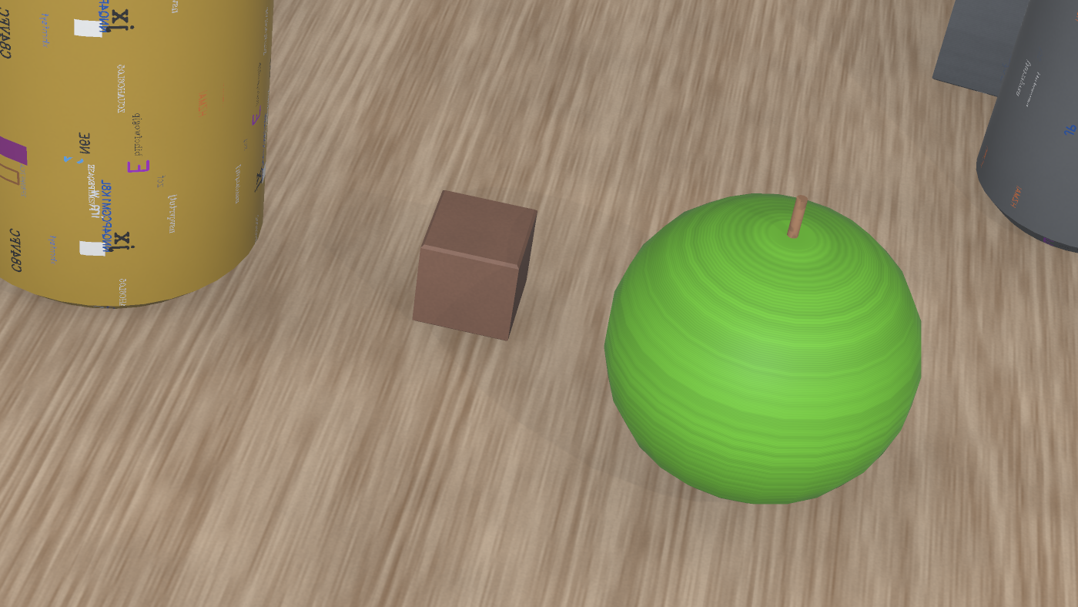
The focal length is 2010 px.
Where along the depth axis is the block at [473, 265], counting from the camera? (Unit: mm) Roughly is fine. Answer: ~493 millimetres
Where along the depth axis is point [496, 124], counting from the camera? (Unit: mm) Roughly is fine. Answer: ~579 millimetres
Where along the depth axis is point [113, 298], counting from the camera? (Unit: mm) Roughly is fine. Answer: ~488 millimetres
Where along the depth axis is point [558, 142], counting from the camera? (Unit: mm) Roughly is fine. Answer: ~576 millimetres
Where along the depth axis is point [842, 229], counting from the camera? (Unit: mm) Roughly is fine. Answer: ~451 millimetres
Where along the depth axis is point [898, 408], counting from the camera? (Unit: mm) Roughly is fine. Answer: ~447 millimetres
